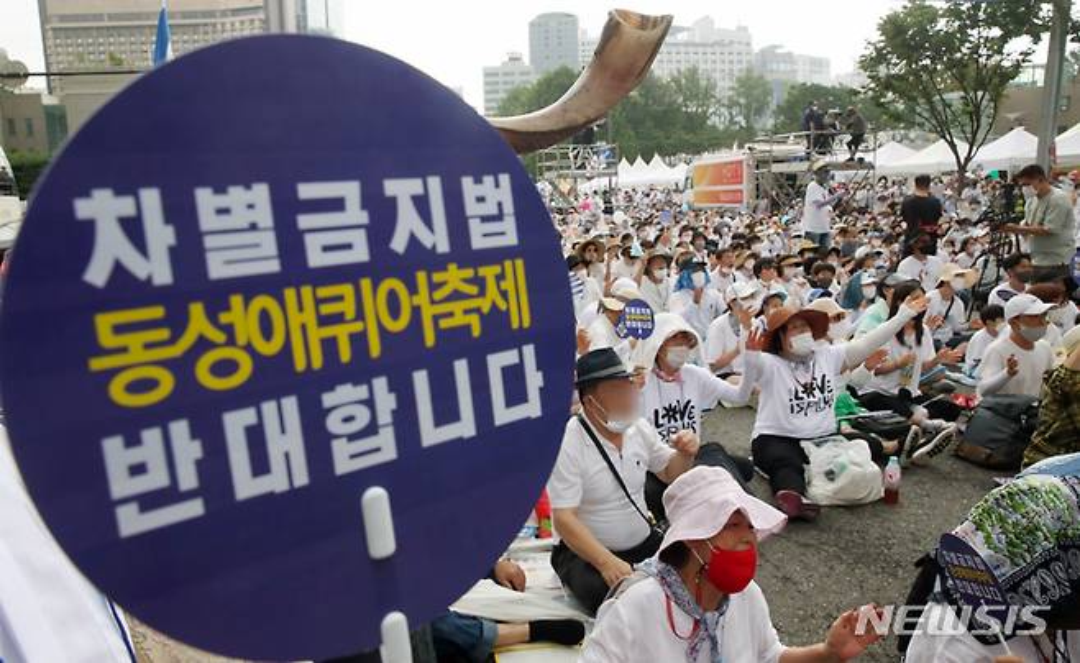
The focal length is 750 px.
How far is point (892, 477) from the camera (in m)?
5.32
